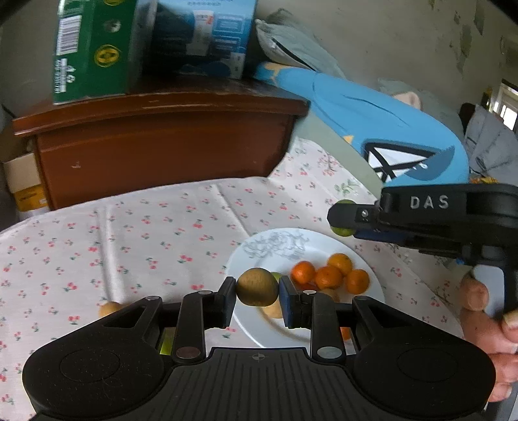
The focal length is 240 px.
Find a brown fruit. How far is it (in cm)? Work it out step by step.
Pixel: (258, 286)
Opposite edges: (257, 267), (257, 306)
Span in the image = 306 − 267 = 39 px
Actual span ≈ 2.4 cm
Distance = focal length × actual span ÷ span in the image = 240 × 2.4 ÷ 39 = 14.8 cm
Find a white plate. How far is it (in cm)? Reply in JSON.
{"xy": [259, 245], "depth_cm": 32.6}
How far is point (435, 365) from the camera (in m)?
0.045
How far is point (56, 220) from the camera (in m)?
0.281
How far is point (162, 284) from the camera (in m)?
0.260
